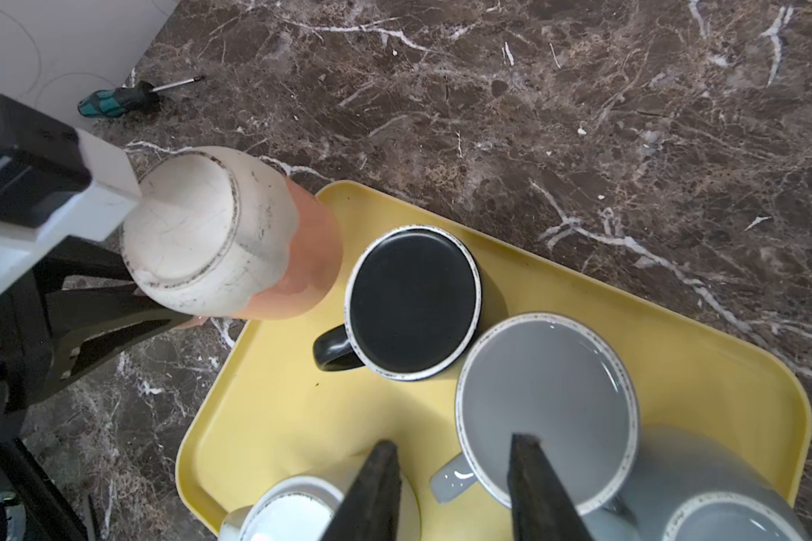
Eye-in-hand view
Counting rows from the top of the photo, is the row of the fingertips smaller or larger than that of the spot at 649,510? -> The row number is smaller for the fingertips.
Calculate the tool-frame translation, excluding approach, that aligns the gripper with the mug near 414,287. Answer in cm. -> It's 2.0 cm left and 3.4 cm down in the gripper's frame.
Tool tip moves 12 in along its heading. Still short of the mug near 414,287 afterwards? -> no
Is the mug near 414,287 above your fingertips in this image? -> Yes.
